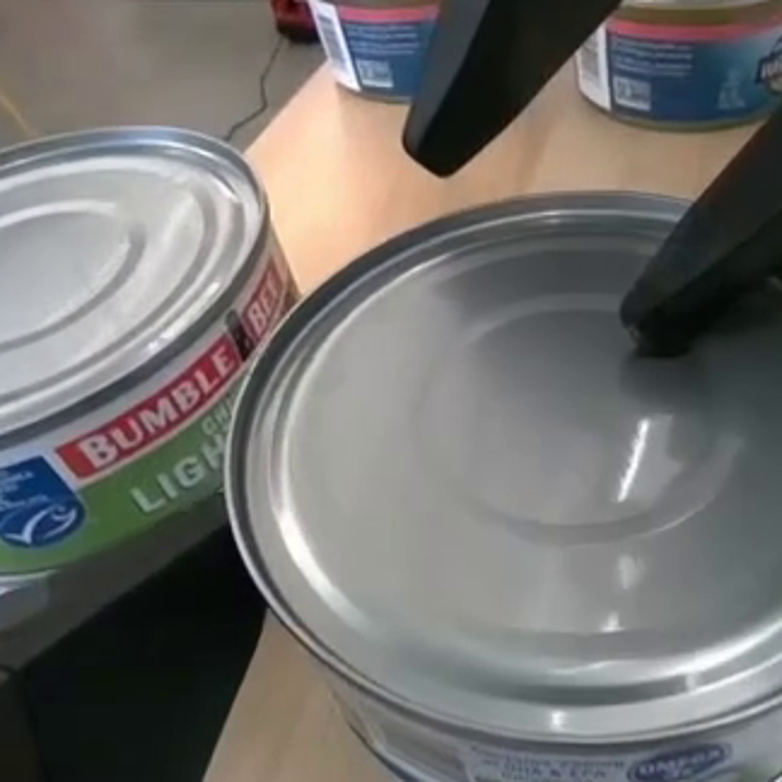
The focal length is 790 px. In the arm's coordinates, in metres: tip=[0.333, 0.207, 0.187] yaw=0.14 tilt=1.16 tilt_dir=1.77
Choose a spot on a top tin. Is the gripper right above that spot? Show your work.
Top tin: pixel (590, 454)
Where the gripper would land: (581, 510)
Error right in the image ≈ 0.002 m
Error up in the image ≈ -0.003 m
Image right, in the arm's axes = (cos(yaw), sin(yaw)) = (cos(0.14), sin(0.14)) = (0.990, 0.140)
Image up, in the arm's axes = (-sin(yaw), cos(yaw)) = (-0.140, 0.990)
Move = error right × image right + error up × image up = 0.002 × (0.990, 0.140) + (-0.003) × (-0.140, 0.990) = (0.002, -0.003) m
New position = tip + move = (0.333, 0.207) + (0.002, -0.003) = (0.335, 0.204) m
Distance to move = √(0.002² + (-0.003)²) = 0.004 m
Lined up (within 0.02 m)? 0.004 < 0.02, so yes
